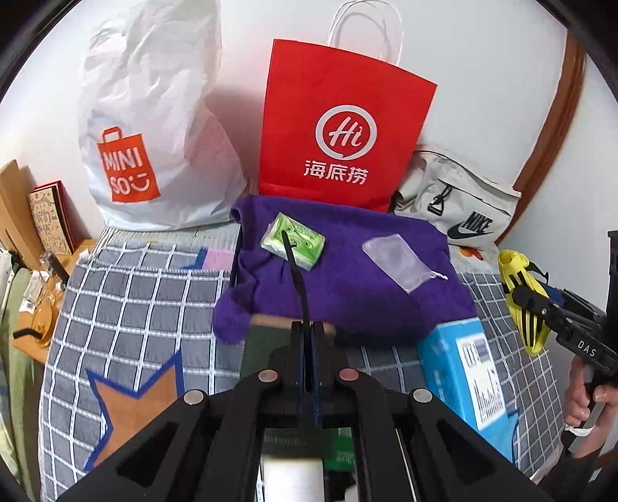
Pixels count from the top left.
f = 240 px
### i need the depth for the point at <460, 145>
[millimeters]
403 millimeters, roughly.

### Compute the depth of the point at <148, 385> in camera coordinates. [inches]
Around 7.3 inches.

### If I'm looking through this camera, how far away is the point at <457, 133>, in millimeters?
Roughly 380 millimeters from the viewpoint.

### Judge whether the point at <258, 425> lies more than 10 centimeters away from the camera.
no

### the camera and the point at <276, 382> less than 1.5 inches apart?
no

